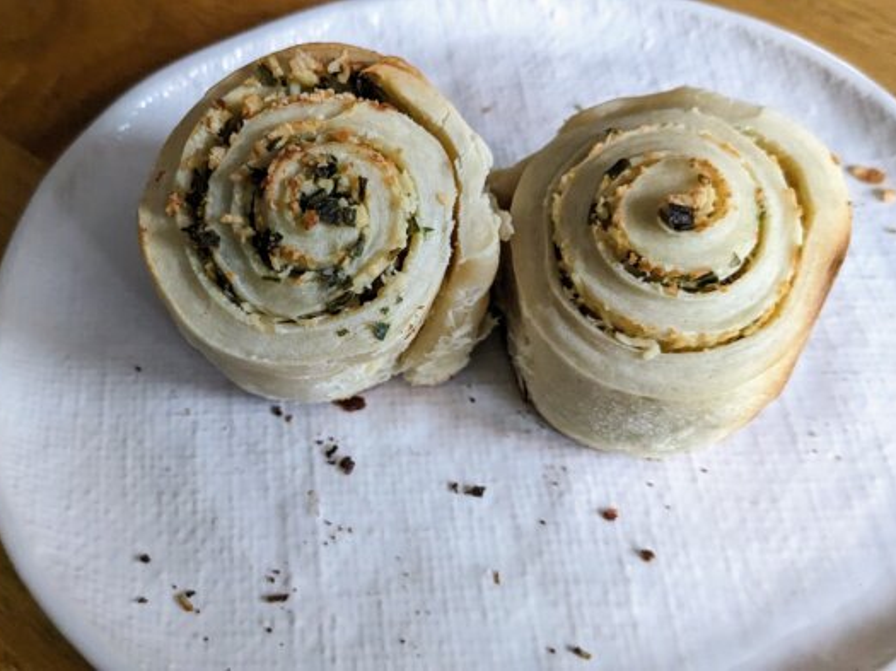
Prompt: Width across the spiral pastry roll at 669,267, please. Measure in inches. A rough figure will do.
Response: About 3 in.

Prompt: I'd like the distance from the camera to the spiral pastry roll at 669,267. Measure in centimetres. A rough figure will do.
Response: About 29 cm.

